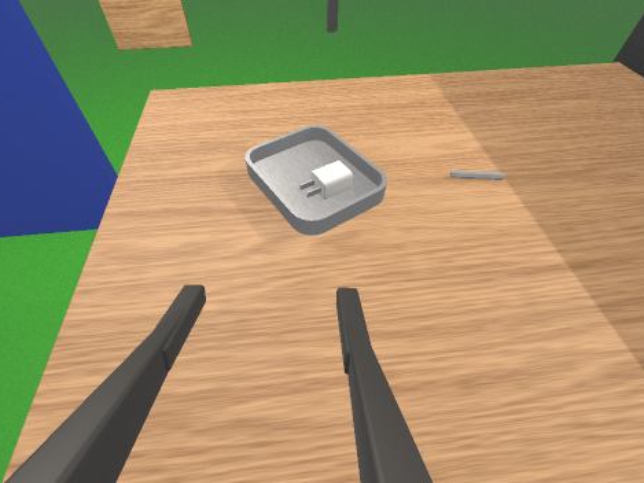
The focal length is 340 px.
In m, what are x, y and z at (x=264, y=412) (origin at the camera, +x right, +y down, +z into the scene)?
(-0.037, 0.109, 0.216)

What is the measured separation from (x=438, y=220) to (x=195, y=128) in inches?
12.13

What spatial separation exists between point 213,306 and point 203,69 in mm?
2620

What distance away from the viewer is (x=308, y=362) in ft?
0.776

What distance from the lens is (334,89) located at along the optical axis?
0.484 m

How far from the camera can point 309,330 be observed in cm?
25.2

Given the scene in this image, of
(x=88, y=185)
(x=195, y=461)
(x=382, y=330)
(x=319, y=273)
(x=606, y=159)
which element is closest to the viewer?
(x=195, y=461)

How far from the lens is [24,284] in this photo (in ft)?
4.110

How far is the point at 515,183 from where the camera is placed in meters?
0.362

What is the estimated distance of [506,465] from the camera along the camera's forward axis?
20.2cm

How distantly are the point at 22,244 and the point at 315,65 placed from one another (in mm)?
2077

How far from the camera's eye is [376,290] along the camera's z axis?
0.275m

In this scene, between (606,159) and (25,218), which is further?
(25,218)

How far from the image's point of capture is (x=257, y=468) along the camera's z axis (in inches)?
7.75

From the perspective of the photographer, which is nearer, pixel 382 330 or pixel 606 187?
pixel 382 330

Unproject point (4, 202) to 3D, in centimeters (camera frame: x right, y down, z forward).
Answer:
(-121.3, -15.0, 125.9)

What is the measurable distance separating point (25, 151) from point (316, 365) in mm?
1387
